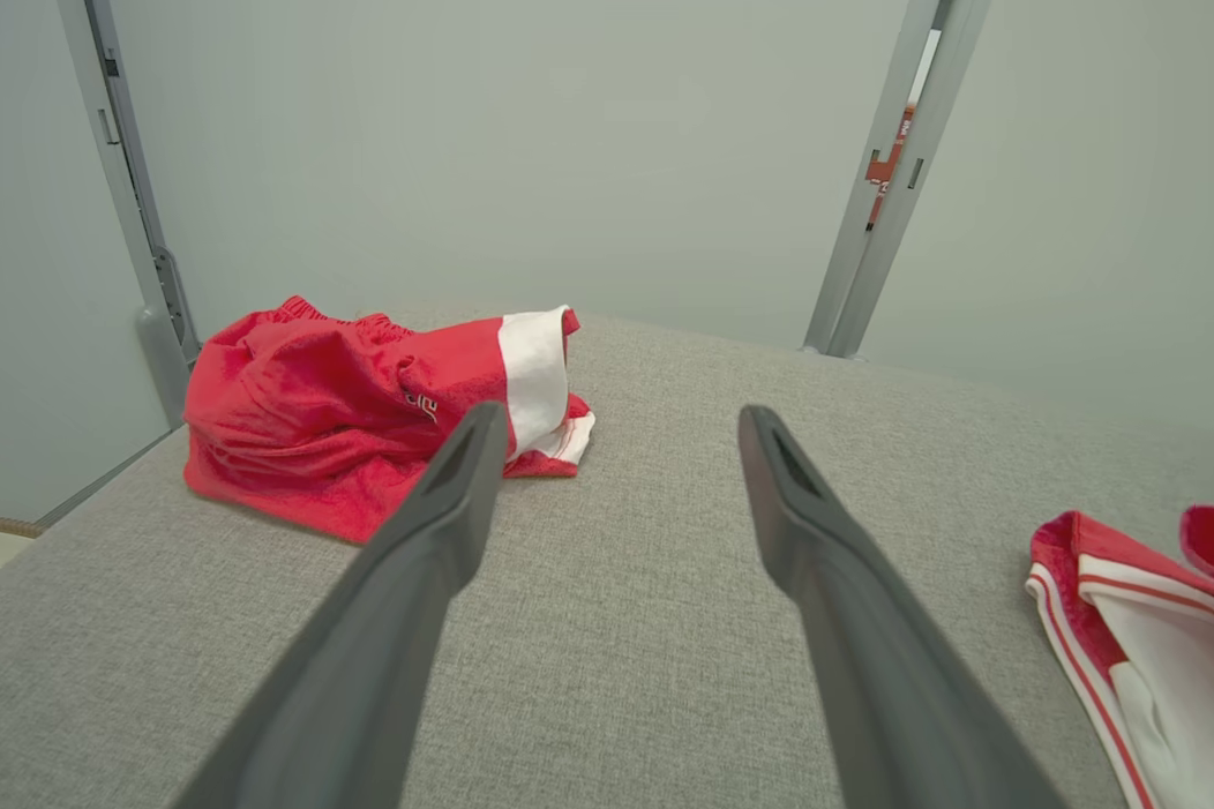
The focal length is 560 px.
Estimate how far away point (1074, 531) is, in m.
0.245
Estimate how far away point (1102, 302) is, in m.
0.691
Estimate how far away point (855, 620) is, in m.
0.065
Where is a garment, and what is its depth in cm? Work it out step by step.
Pixel: (330, 401)
Endpoints: (185, 414), (591, 429)
Span in pixels = √((591 − 185)² + (429 − 414)²) = 406 px
Physical span ≈ 18.8 cm
Depth = focal length × physical span ÷ span in pixels = 560 × 18.8 ÷ 406 = 25.9 cm
